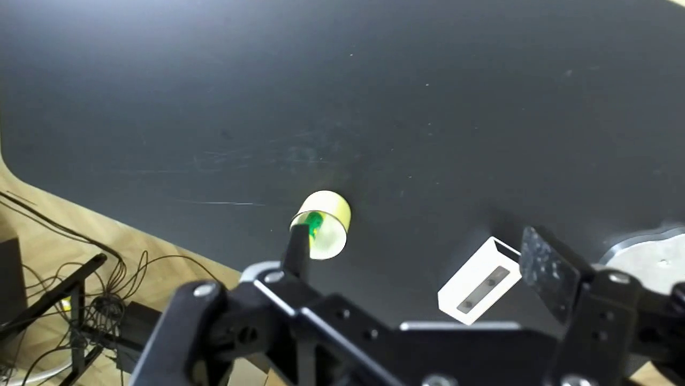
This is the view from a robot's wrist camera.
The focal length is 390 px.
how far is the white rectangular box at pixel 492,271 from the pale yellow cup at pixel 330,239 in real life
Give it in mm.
About 272 millimeters

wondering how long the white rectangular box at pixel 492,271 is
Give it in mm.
About 161 millimeters

